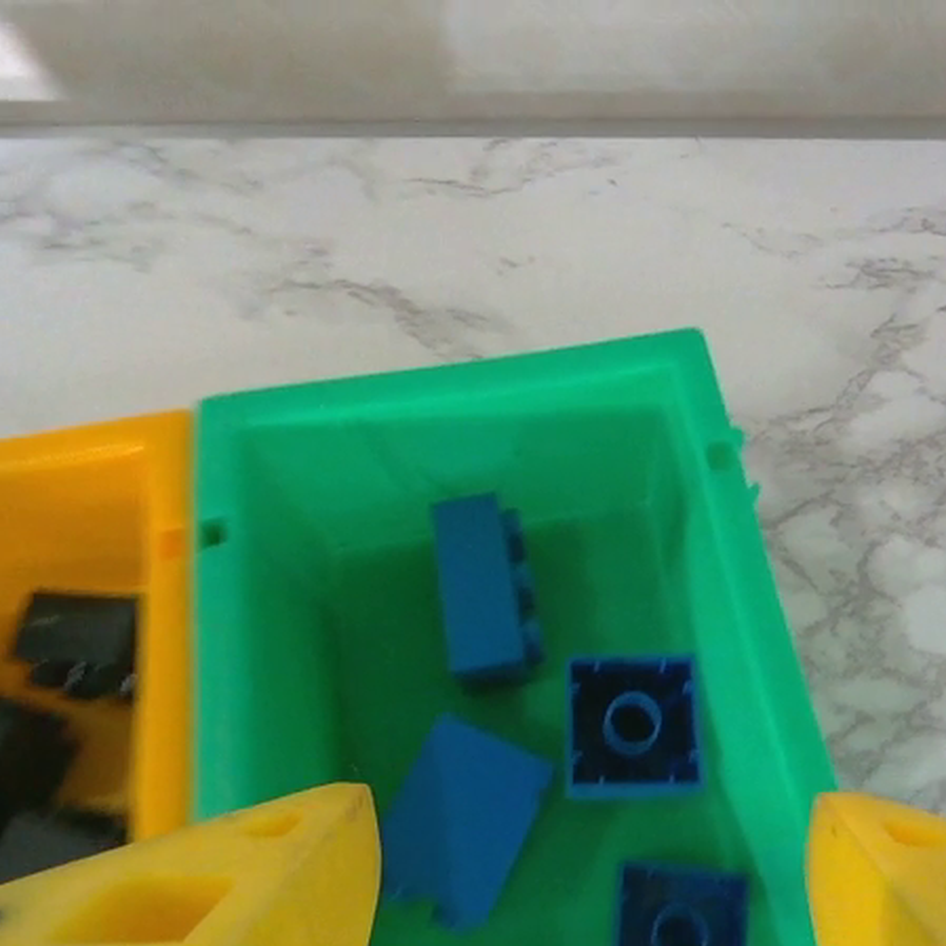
Question: Turn the photo upside down with a half-turn. Is the blue brick at (635,704) then to the left or right of the blue lego at (466,805)? Return JSON.
Answer: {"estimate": "left"}

Question: On which side should I place a label so it sits over the blue brick at (635,704), right or left? Return JSON.
Answer: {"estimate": "right"}

